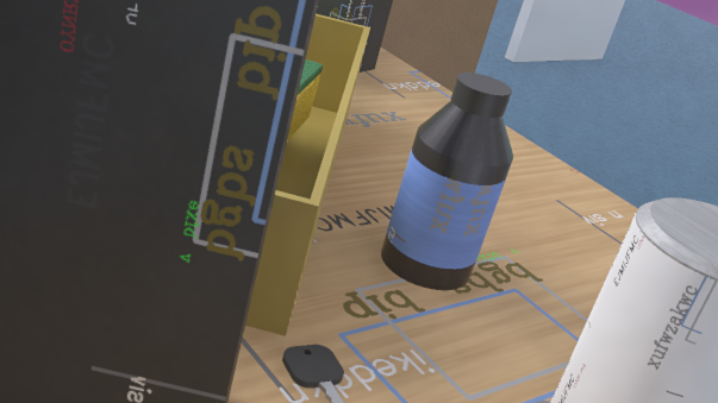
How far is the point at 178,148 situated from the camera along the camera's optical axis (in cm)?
27.1

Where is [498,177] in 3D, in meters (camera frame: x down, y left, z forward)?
(-0.013, -0.075, 0.478)

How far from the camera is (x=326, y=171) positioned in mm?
431

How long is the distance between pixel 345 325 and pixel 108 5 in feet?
0.802

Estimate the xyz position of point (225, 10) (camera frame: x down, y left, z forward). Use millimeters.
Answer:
(-55, 38, 250)

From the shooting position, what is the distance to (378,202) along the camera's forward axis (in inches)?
22.89

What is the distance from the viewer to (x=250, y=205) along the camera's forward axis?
11.00 inches

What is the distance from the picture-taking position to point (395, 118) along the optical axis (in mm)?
721

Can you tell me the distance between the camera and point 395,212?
50.5cm

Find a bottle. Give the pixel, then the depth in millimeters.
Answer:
(450, 187), 474 millimeters

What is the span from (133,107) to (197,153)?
2.4cm

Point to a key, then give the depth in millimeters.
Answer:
(316,371), 409 millimeters

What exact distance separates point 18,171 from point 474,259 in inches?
11.58

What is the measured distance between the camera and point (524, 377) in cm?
45.2

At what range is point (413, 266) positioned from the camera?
0.499 metres
